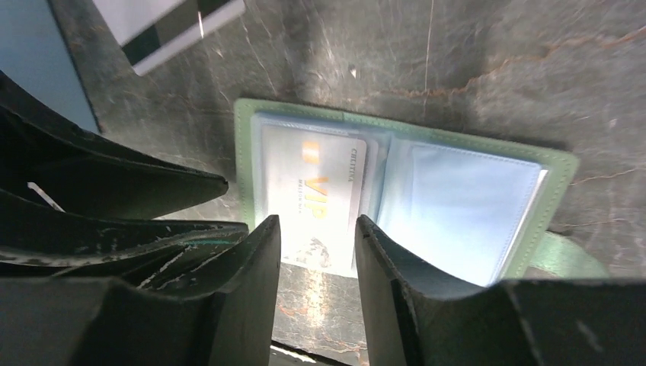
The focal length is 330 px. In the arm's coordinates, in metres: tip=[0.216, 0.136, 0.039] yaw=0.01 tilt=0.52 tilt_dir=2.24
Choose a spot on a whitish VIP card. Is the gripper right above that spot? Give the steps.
Whitish VIP card: pixel (312, 160)
Going straight down, the gripper lands at: (335, 193)
Error right in the picture: about -0.012 m
Error up in the picture: about 0.017 m
Picture right, in the arm's axes = (cos(yaw), sin(yaw)) = (cos(0.01), sin(0.01)) = (1.000, 0.010)
Picture up, in the arm's axes = (-sin(yaw), cos(yaw)) = (-0.010, 1.000)
Move = error right * picture right + error up * picture up = -0.012 * (1.000, 0.010) + 0.017 * (-0.010, 1.000) = (-0.012, 0.017) m
Target = tip + move = (0.216, 0.136) + (-0.012, 0.017) = (0.204, 0.153) m
Distance to move = sqrt((-0.012)^2 + 0.017^2) = 0.021 m
Lined up (within 0.02 m)? 0.021 >= 0.02, so no
